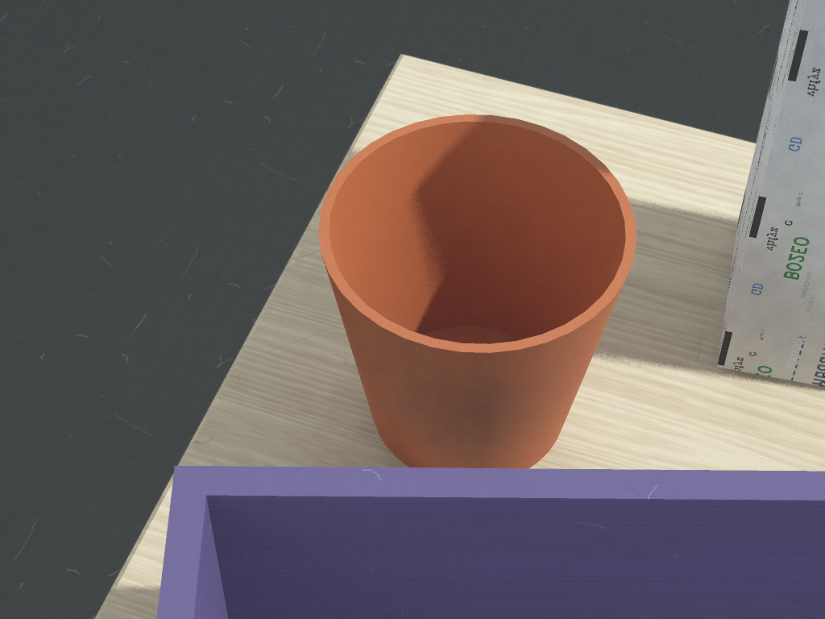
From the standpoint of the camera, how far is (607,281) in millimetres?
480

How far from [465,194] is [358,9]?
43.45 inches

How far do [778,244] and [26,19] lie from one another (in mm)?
1212

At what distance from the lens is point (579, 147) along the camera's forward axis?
48.6 centimetres

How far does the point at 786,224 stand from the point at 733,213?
0.339 ft

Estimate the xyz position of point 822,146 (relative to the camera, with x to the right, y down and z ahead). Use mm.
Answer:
(114, -45, 456)

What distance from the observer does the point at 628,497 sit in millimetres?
423

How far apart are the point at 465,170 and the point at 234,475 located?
5.19 inches

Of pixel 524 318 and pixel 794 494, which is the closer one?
pixel 794 494

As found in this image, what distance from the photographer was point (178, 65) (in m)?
1.53

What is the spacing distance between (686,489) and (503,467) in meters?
0.09

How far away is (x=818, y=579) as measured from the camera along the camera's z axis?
454mm

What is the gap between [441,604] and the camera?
46.7cm

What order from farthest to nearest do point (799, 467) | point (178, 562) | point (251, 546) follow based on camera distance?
1. point (799, 467)
2. point (251, 546)
3. point (178, 562)

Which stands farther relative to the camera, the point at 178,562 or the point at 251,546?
the point at 251,546

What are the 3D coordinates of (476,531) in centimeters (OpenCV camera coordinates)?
(1.7, 5.9, 43.6)

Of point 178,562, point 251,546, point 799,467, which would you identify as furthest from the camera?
point 799,467

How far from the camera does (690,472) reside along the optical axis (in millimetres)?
428

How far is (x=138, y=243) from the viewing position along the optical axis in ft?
4.58

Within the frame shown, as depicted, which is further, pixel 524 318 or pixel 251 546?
pixel 524 318

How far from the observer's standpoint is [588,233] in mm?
493

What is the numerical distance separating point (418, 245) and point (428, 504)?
0.386 feet

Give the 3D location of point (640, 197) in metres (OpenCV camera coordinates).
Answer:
(0.082, -0.040, 0.590)
